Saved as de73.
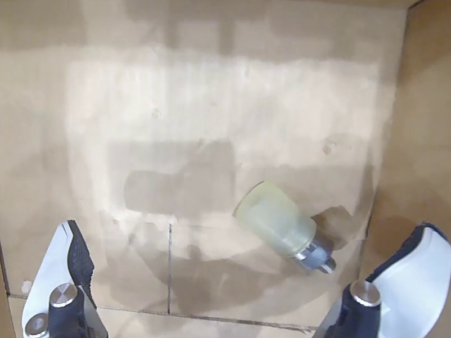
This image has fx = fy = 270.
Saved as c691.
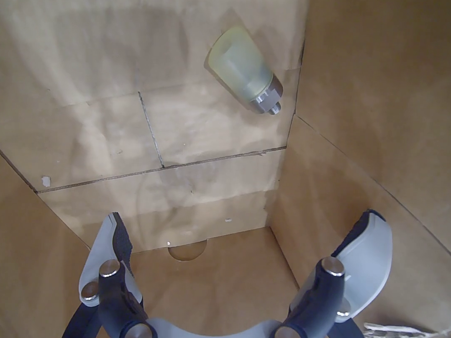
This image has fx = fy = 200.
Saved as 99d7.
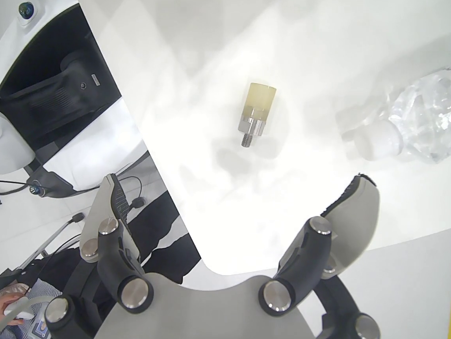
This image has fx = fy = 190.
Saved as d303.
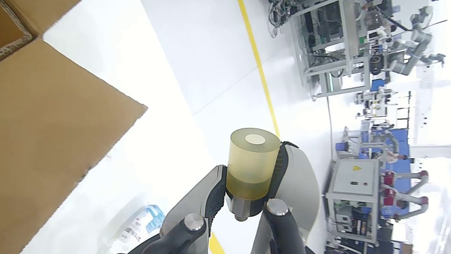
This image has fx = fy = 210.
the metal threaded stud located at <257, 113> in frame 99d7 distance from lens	18.6 cm
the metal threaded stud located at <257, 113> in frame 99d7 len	6.5 cm
